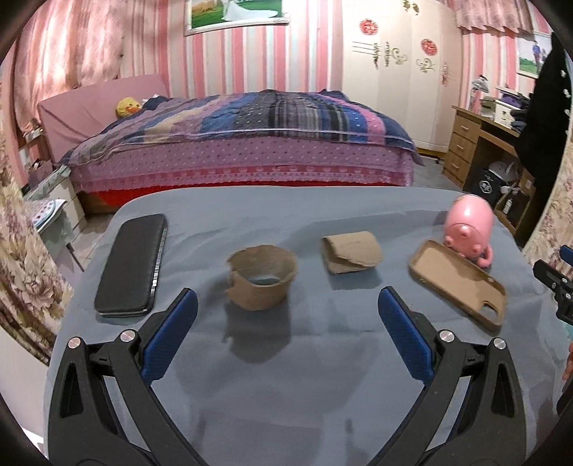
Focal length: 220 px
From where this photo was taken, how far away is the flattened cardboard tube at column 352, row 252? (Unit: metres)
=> 0.215
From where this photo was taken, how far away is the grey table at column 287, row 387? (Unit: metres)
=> 0.136
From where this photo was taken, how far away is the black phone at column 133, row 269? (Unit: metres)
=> 0.202
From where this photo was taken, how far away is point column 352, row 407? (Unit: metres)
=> 0.120
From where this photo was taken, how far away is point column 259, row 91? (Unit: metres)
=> 2.392
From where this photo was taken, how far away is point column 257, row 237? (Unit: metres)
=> 0.253
